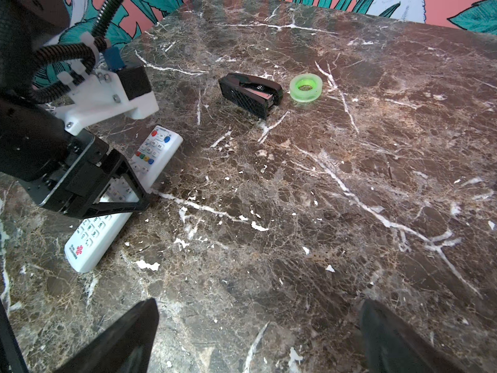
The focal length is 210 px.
(1) How should I move, left or right, to get my gripper in line with the remote control at (93, 237)?
Solution: left
(2) To aim at the small green tape roll at (305, 87), where should the TCP go, across and up or down? Measure in centimeters.
Solution: 8.3 to the right, 7.8 up
(3) How far forward, along the gripper's axis, is the remote control at (93, 237) from the tips of the jaws? Measure in centimeters. Number only.
Solution: 13.1
(4) If the end effector travels 70 cm straight along where it's pointed, does it stop short of the small green tape roll at (305, 87)?
Solution: No
